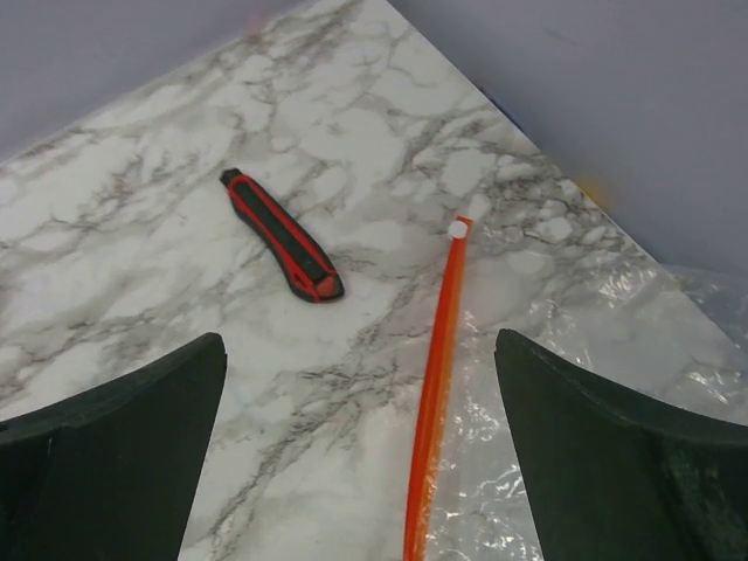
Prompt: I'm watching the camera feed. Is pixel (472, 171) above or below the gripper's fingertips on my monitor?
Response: above

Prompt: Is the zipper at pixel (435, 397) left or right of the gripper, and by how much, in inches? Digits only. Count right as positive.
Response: 1.9

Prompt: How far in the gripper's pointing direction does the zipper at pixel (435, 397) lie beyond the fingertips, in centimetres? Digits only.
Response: 6.8

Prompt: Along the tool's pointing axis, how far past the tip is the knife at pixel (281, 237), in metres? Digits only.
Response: 0.196

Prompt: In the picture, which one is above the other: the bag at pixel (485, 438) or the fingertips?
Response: the fingertips

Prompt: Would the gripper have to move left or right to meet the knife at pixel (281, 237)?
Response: left

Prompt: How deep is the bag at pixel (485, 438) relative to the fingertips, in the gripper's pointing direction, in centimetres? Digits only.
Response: 4.9

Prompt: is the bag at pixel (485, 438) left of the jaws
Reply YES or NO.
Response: NO

